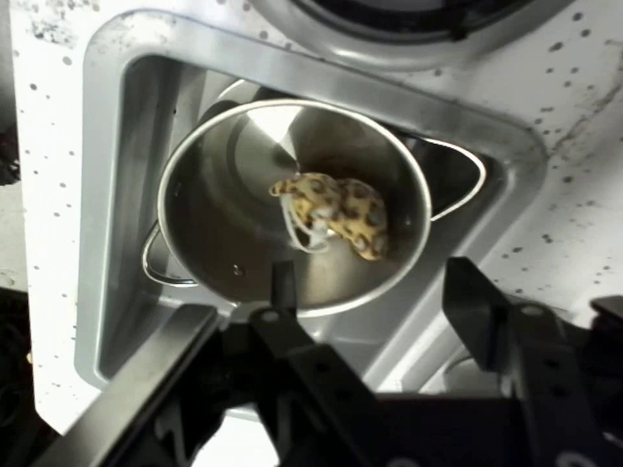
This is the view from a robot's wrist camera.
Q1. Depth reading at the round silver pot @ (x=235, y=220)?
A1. 25.6 cm

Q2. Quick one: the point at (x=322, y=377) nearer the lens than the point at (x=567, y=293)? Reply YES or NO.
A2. YES

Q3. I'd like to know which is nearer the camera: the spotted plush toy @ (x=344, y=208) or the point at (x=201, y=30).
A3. the point at (x=201, y=30)

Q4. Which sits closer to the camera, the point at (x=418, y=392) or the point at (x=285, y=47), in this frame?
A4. the point at (x=418, y=392)

